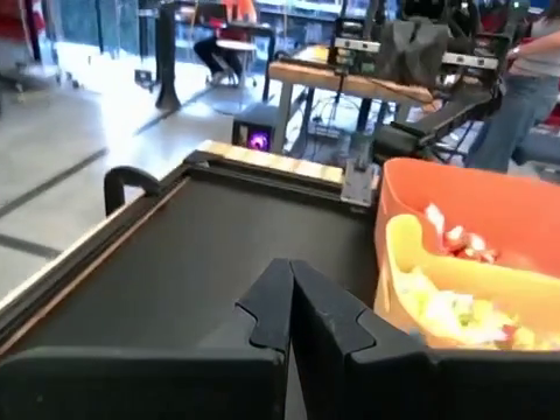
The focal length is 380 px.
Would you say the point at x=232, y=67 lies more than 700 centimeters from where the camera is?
no
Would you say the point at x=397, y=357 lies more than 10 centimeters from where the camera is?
no
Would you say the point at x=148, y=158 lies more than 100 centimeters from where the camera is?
yes
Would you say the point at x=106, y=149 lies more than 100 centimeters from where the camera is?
yes
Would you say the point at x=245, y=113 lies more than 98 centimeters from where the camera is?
yes
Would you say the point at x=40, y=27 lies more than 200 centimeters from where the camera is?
yes
